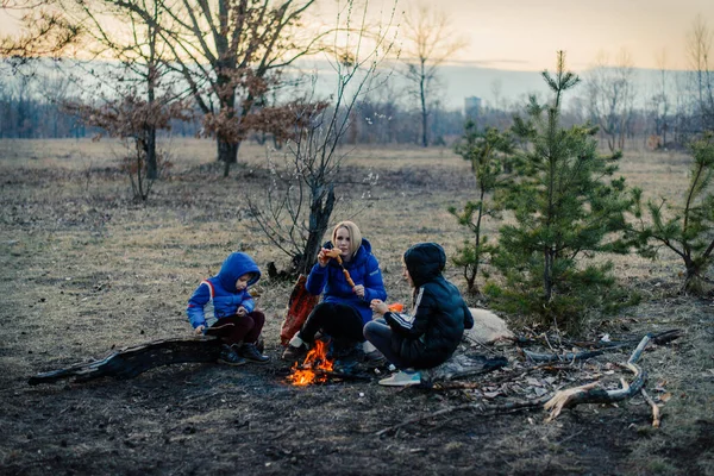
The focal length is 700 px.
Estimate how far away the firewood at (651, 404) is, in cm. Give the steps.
Endpoints: (643, 388), (656, 428)
Physical size ≈ 27.8 cm
Size in pixels = sqrt((656 - 643)^2 + (428 - 388)^2) = 42 px
Depth = focal length * physical size / size in pixels = 700 * 27.8 / 42 = 463.3 cm
